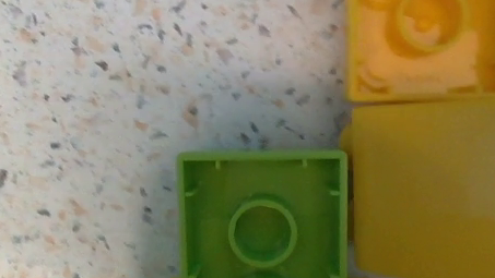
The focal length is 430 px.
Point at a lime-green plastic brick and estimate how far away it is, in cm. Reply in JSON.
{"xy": [263, 220], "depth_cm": 8.1}
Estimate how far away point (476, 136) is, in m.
0.068
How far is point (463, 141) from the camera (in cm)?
6.9
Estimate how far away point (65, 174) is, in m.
0.098
